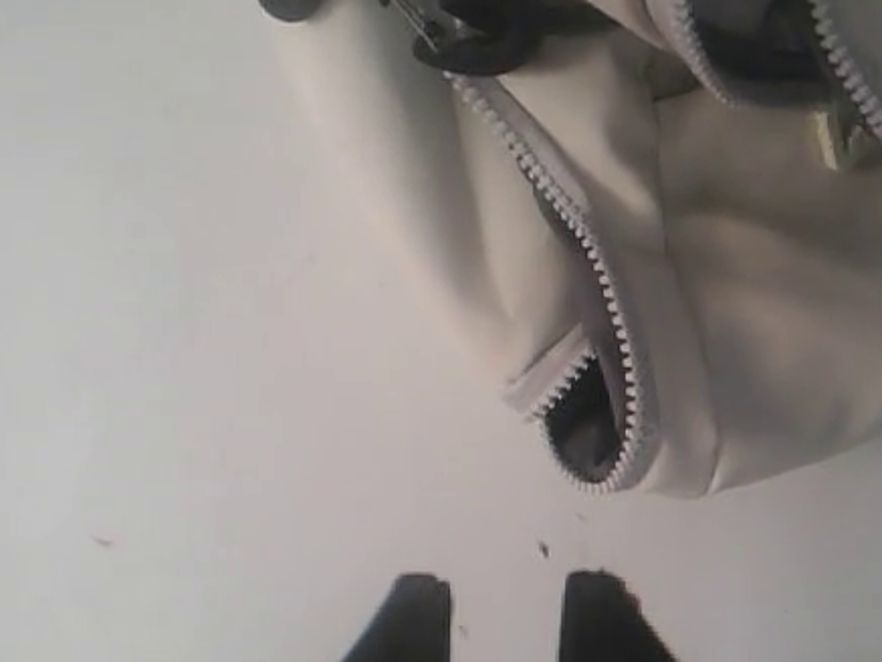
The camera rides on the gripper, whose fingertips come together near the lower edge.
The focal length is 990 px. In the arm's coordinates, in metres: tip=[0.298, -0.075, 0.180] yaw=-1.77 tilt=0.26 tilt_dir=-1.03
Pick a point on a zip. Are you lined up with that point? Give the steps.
Zip: pixel (636, 430)
Where the gripper would land: (389, 372)
Gap right in the image ~ 0.052 m
Gap up in the image ~ -0.003 m
Image right, in the arm's axes = (cos(yaw), sin(yaw)) = (cos(-1.77), sin(-1.77)) = (-0.198, -0.980)
Image up, in the arm's axes = (-sin(yaw), cos(yaw)) = (0.980, -0.198)
Move = gap right * image right + gap up * image up = 0.052 * (-0.198, -0.980) + (-0.003) * (0.980, -0.198) = (-0.013, -0.050) m
New position = tip + move = (0.298, -0.075) + (-0.013, -0.050) = (0.285, -0.125) m
Length of the move = sqrt((-0.013)**2 + (-0.050)**2) = 0.052 m
Lined up (within 0.02 m)? 0.052 >= 0.02, so no
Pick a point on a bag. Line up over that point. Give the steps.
Bag: pixel (745, 198)
Where the gripper would land: (389, 372)
Gap right in the image ~ 0.093 m
Gap up in the image ~ 0.049 m
Image right, in the arm's axes = (cos(yaw), sin(yaw)) = (cos(-1.77), sin(-1.77)) = (-0.198, -0.980)
Image up, in the arm's axes = (-sin(yaw), cos(yaw)) = (0.980, -0.198)
Move = gap right * image right + gap up * image up = 0.093 * (-0.198, -0.980) + 0.049 * (0.980, -0.198) = (0.030, -0.101) m
New position = tip + move = (0.298, -0.075) + (0.030, -0.101) = (0.328, -0.176) m
Length of the move = sqrt(0.030**2 + (-0.101)**2) = 0.105 m
Lined up to begin with (within 0.02 m)? 0.105 >= 0.02, so no
